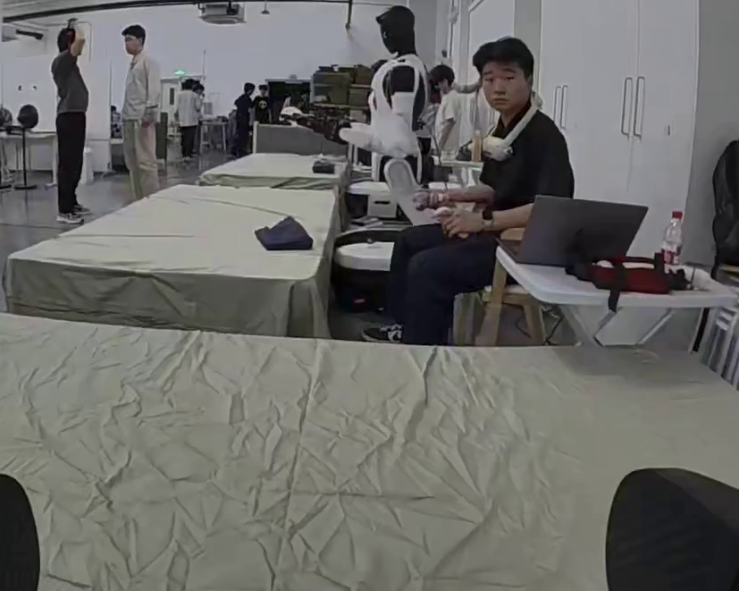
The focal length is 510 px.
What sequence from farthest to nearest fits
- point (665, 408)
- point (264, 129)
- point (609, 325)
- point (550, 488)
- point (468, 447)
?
1. point (264, 129)
2. point (609, 325)
3. point (665, 408)
4. point (468, 447)
5. point (550, 488)

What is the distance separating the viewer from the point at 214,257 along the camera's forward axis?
1.707 m

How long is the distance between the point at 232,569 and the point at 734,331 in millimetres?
1575

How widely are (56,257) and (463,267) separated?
1415 mm

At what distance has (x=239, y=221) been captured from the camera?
227.7 centimetres

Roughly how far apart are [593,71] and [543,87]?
78.5cm

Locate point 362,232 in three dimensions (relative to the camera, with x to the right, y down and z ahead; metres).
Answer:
(-0.038, -0.341, 2.759)

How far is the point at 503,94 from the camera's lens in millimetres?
1605

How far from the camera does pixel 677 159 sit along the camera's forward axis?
165.5cm

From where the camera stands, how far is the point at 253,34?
6647 mm

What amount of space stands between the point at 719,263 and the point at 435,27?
6.572 m

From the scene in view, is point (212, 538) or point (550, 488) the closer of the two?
point (212, 538)

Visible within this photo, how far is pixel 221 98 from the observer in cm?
689.7

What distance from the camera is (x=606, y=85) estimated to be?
2179 millimetres

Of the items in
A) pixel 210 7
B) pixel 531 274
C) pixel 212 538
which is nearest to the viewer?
pixel 212 538

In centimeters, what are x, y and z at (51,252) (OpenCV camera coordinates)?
(-116.1, -13.0, 161.0)

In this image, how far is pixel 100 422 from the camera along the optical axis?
30.09 inches

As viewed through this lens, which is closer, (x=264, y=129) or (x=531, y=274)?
(x=531, y=274)

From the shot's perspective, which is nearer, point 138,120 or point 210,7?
point 138,120

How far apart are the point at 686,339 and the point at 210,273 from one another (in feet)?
5.380

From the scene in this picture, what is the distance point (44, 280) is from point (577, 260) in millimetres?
1679

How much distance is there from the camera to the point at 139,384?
0.894 meters

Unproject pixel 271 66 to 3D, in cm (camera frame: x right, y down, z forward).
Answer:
(-142.1, -333.9, 680.4)
